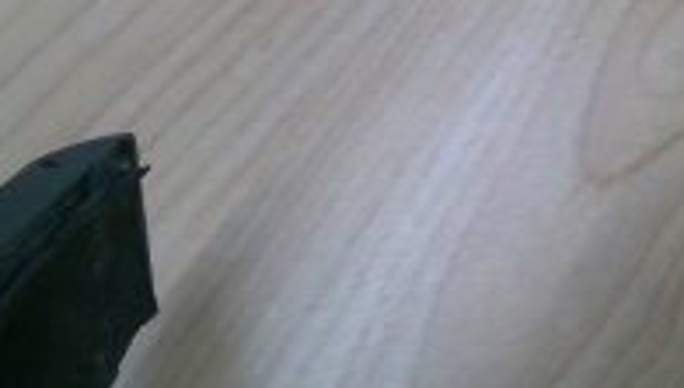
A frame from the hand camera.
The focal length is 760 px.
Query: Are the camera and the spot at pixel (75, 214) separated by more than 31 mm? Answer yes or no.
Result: Yes.
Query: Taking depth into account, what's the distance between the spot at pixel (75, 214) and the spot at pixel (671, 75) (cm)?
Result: 9.4 cm.
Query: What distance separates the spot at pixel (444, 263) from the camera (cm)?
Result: 11.2 cm.
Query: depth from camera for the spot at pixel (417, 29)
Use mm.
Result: 128 mm.
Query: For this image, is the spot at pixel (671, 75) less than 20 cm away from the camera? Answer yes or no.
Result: Yes.
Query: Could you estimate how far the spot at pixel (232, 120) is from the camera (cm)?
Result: 12.4 cm.
